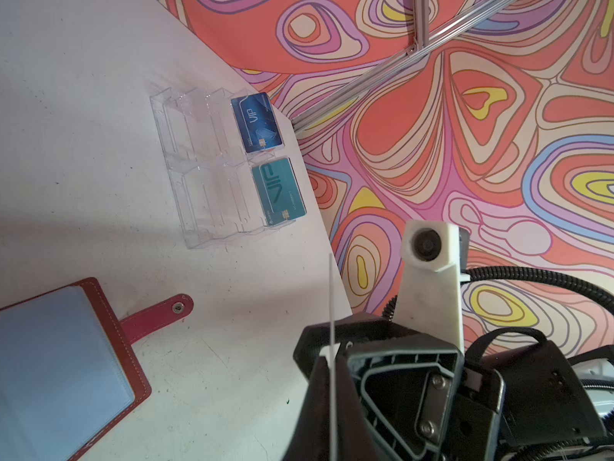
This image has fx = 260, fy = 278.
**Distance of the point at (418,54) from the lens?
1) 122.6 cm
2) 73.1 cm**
2

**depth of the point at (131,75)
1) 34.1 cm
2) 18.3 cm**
1

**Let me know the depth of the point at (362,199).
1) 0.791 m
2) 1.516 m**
1

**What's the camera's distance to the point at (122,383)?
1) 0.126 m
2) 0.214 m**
2

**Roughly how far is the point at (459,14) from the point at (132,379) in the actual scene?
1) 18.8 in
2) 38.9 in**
2

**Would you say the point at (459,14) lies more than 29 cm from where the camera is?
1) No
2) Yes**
2

